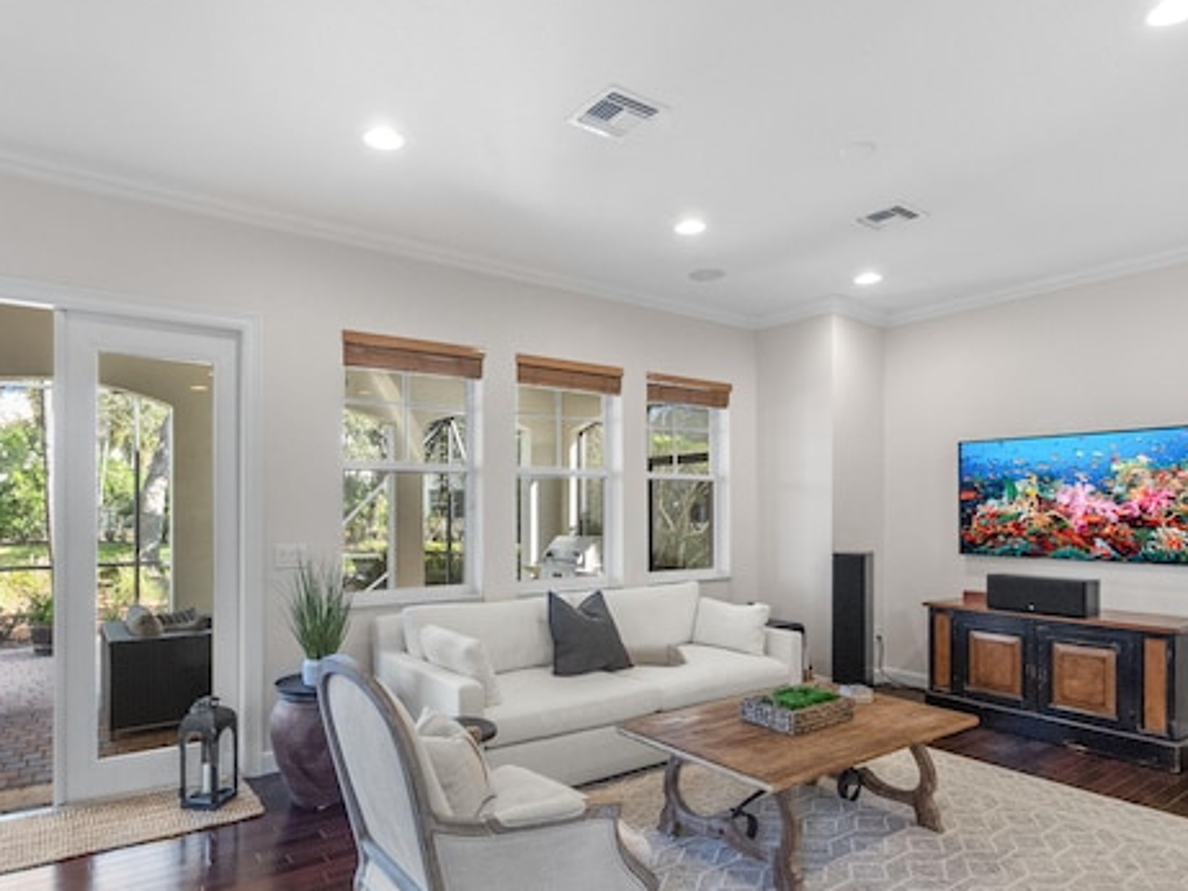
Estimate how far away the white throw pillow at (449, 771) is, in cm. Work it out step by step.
Opposite edges: (429, 710), (473, 819)
Actual size ≈ 31.5 cm
Apparent size = √((473 - 429)² + (819 - 710)²) = 118 px
Focal length ≈ 760 px
Depth = focal length · actual size / apparent size = 760 · 31.5 / 118 = 202.9 cm
